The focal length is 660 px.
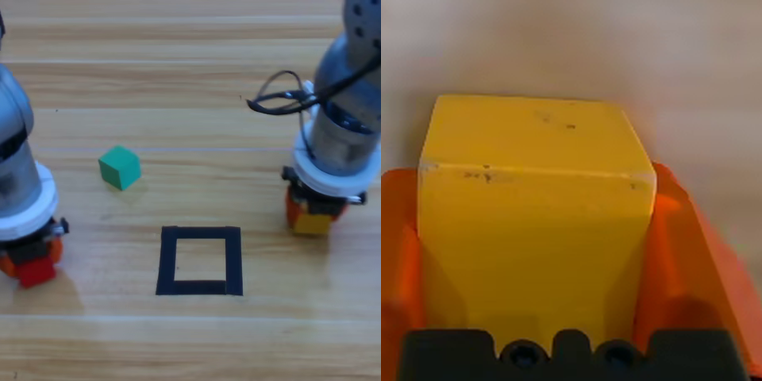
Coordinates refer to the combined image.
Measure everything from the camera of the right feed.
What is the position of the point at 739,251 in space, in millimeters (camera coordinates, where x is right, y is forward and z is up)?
(40, 166, -15)

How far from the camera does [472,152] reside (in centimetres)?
11.5

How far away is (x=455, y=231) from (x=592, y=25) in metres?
0.054

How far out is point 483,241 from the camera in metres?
0.117

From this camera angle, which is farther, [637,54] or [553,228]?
[637,54]

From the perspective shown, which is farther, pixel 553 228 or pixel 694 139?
pixel 694 139

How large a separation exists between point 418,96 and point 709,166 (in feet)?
0.225

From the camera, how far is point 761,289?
17.2 centimetres

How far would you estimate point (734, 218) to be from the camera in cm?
16.2

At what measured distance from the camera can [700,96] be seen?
5.83 inches

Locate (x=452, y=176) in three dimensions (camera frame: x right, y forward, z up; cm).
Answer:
(-2.1, 11.1, 0.2)

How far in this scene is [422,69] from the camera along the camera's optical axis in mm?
140

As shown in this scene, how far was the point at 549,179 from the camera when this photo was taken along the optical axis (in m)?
0.113

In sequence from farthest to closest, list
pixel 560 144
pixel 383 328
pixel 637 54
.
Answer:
pixel 637 54
pixel 560 144
pixel 383 328

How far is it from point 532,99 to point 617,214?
0.038 meters

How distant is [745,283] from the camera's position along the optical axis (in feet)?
0.369
